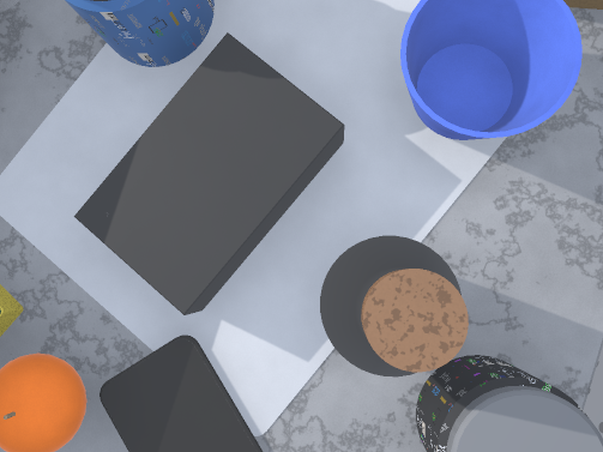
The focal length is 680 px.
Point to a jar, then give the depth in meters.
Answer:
[508, 434], 0.312 meters

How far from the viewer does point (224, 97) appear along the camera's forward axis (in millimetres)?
390

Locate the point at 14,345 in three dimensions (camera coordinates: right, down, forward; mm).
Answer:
(-193, 81, 442)

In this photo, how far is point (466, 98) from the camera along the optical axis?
434mm

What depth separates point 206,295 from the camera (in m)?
0.40

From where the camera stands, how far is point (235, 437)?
42.2cm

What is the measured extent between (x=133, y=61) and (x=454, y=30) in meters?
0.21

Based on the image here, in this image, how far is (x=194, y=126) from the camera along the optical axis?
0.39 m

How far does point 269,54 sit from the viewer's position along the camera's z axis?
0.45 meters

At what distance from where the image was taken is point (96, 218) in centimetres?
38.9

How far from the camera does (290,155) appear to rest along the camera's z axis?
38.5 centimetres

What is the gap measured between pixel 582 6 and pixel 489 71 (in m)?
0.07

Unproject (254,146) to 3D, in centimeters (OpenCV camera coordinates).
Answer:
(-2.7, -4.6, 38.7)
